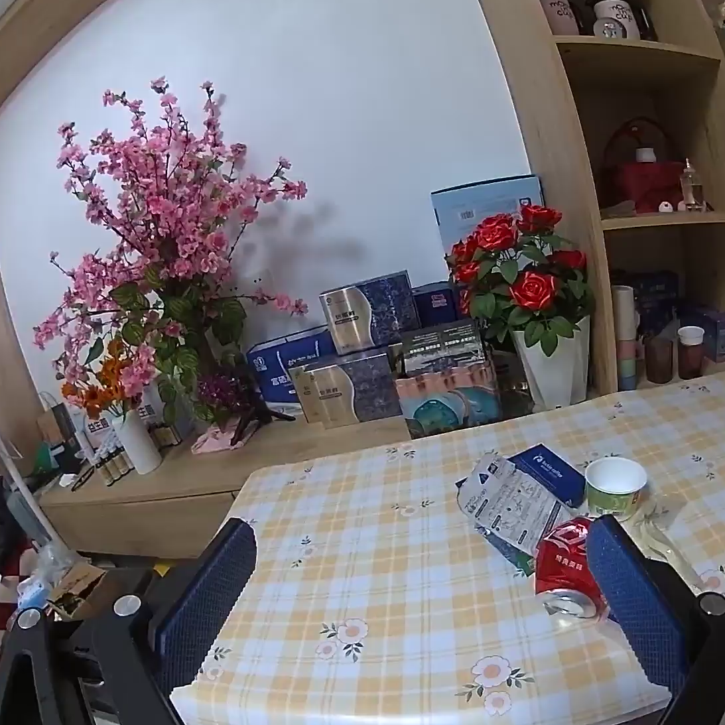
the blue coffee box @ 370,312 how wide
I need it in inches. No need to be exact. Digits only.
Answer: 8
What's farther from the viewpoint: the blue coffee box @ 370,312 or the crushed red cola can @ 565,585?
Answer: blue coffee box
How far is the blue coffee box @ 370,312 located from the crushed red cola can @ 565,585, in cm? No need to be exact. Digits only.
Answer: 74
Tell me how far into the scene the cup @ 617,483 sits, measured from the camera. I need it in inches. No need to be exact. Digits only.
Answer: 19
